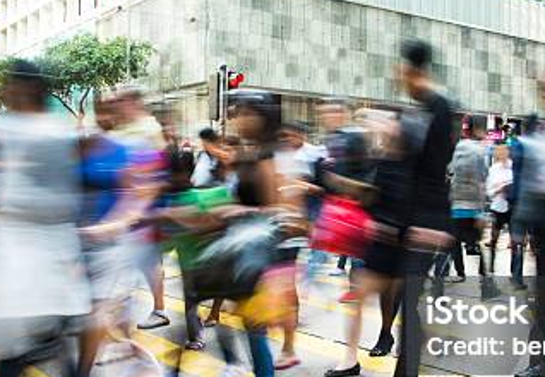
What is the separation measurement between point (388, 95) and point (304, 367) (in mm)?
35497

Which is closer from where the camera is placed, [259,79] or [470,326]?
[470,326]

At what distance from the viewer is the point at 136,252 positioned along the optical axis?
4807mm

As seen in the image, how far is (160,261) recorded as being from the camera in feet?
24.2

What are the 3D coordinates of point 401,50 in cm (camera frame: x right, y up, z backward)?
(70, 75, -441)

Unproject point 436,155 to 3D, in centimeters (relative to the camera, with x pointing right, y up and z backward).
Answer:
(88, 18, -437)

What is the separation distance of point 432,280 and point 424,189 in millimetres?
4459

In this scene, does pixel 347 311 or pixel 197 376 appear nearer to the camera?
pixel 197 376

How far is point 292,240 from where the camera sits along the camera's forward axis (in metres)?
5.23

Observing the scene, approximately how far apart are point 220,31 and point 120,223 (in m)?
32.2

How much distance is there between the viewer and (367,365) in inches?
236

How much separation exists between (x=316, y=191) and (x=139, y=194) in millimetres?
2043

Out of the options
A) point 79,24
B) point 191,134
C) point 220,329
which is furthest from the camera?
point 79,24

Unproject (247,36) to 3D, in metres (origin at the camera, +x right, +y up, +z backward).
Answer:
(-1.08, 6.69, -36.37)

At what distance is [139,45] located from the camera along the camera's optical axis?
1504 inches

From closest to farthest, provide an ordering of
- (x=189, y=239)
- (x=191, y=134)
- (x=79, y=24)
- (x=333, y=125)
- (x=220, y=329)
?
(x=189, y=239) < (x=220, y=329) < (x=333, y=125) < (x=191, y=134) < (x=79, y=24)

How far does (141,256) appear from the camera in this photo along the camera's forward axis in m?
5.02

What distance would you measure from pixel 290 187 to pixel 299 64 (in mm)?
32793

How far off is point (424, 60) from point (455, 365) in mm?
2581

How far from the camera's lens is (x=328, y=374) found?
18.4 ft

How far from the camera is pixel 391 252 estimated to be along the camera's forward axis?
4603mm

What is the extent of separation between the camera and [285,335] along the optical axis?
603cm

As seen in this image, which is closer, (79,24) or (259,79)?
(259,79)
